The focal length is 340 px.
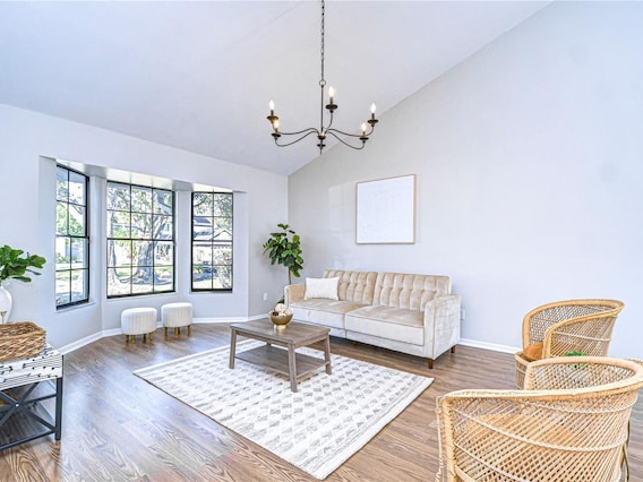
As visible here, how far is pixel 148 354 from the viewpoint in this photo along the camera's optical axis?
4032mm

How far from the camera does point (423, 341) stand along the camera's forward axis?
3.51 meters

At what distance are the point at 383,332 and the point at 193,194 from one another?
3.92 m

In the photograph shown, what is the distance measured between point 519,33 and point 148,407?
216 inches

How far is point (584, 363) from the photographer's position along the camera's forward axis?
4.60ft

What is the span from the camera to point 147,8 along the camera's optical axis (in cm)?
292

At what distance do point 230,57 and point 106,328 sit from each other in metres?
3.97

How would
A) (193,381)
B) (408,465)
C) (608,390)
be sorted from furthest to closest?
(193,381), (408,465), (608,390)

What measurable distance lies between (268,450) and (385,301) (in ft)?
9.08

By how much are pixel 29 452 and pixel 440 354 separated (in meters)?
3.59

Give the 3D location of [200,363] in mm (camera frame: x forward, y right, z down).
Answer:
(3695, -1289, 1317)

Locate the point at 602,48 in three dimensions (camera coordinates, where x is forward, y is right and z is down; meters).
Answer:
(3.52, 2.98, -2.04)

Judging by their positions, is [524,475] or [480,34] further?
[480,34]

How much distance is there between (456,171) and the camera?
4470mm

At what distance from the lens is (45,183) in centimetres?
379

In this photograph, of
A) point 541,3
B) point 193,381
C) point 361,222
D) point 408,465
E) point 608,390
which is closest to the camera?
point 608,390

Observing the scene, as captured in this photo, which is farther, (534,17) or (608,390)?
(534,17)

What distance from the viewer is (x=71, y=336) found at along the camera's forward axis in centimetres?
422

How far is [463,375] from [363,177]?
125 inches

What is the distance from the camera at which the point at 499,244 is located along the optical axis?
4.15 meters

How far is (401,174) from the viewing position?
496 centimetres

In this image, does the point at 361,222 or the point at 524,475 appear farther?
the point at 361,222

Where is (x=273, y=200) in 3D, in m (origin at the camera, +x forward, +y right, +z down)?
(6.26, -0.87, -0.73)
